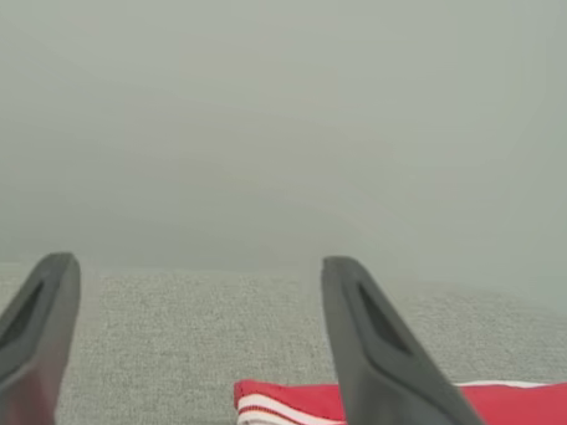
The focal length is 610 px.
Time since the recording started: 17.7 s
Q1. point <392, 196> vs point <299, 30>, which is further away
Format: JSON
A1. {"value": "point <392, 196>"}

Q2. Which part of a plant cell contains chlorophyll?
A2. The chloroplast

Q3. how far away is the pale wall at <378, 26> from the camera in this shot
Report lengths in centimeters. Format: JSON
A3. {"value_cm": 61.0}

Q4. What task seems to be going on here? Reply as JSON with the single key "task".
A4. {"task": "handling a piece of cloth, perhaps to fold it or pick it up"}

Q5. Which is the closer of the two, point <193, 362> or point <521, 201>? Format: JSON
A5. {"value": "point <193, 362>"}

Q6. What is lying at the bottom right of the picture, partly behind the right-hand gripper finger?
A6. Red fabric with white stripes

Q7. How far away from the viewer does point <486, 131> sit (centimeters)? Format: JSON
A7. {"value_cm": 70.0}

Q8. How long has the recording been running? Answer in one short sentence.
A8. The recording has been running for 17.7 seconds.

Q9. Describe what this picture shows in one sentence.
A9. Two grey gripper fingers reach over a speckled grey surface where a red cloth with white stripes lies, with a plain pale wall behind.

